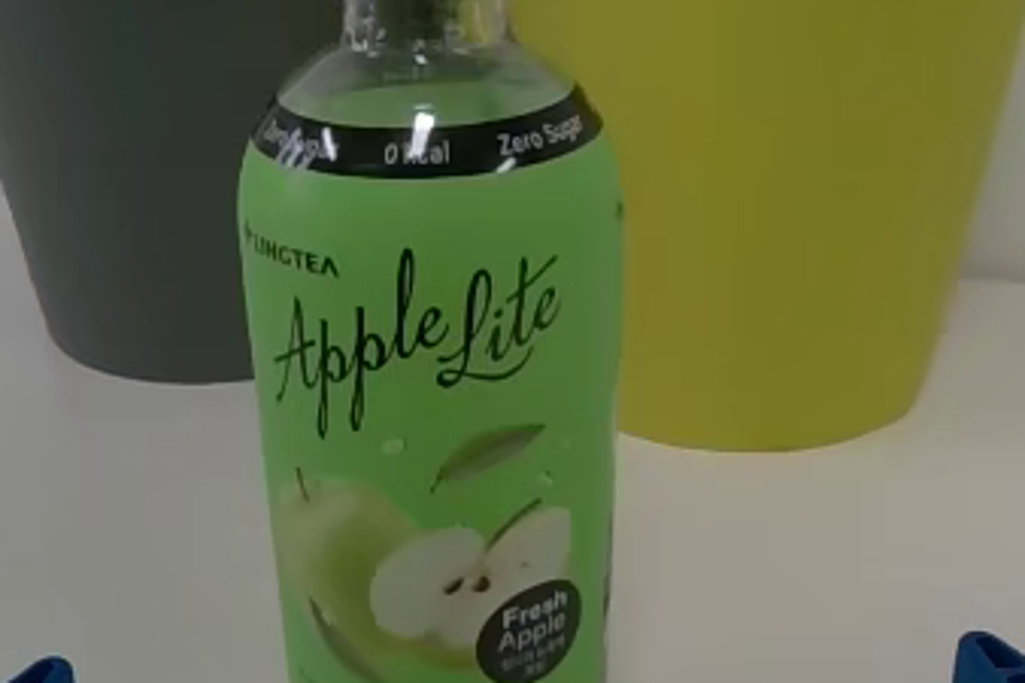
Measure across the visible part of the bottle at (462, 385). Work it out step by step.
True span ~ 5.8 cm
Edge pixels: (256, 385), (617, 385)
Span in the image = 617 - 256 = 361 px
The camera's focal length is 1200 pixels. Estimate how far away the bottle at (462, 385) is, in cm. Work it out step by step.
Depth = focal length * true span / span in the image = 1200 * 5.8 / 361 = 19.3 cm
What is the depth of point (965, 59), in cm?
35.3
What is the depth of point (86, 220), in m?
0.424
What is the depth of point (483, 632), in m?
0.198
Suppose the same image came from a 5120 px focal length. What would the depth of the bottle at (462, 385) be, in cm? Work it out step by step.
Depth = focal length * true span / span in the image = 5120 * 5.8 / 361 = 82.3 cm
